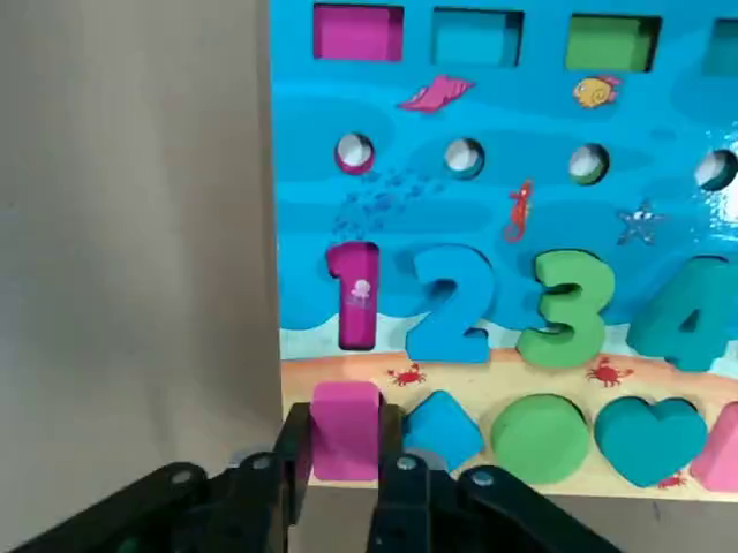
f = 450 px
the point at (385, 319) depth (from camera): 0.150 m.
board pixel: (509, 301)
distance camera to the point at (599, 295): 0.140 m.
